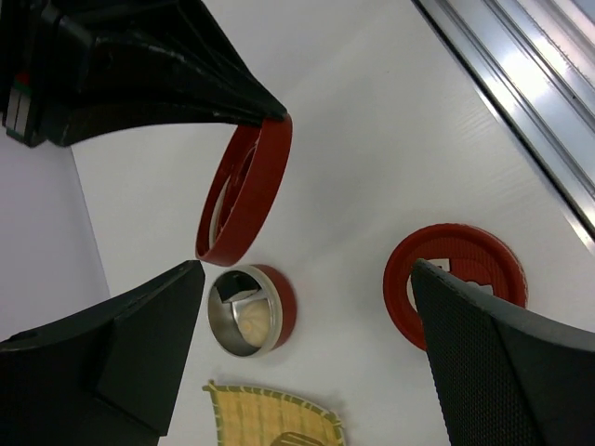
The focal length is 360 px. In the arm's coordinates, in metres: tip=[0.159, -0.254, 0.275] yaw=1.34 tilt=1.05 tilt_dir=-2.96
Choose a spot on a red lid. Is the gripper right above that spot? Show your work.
Red lid: pixel (251, 171)
Where the gripper would land: (442, 254)
Offset right in the picture ≈ -0.049 m
Offset up in the picture ≈ 0.049 m
Picture right, in the arm's axes = (cos(yaw), sin(yaw)) = (cos(1.34), sin(1.34)) = (0.229, 0.973)
Picture up, in the arm's axes = (-sin(yaw), cos(yaw)) = (-0.973, 0.229)
Move = offset right × picture right + offset up × picture up = -0.049 × (0.229, 0.973) + 0.049 × (-0.973, 0.229) = (-0.059, -0.036) m
Target = tip + move = (0.159, -0.254) + (-0.059, -0.036) = (0.100, -0.290) m
Length of the move = √((-0.059)² + (-0.036)²) = 0.069 m
Lined up (within 0.02 m)? 0.069 ≥ 0.02, so no
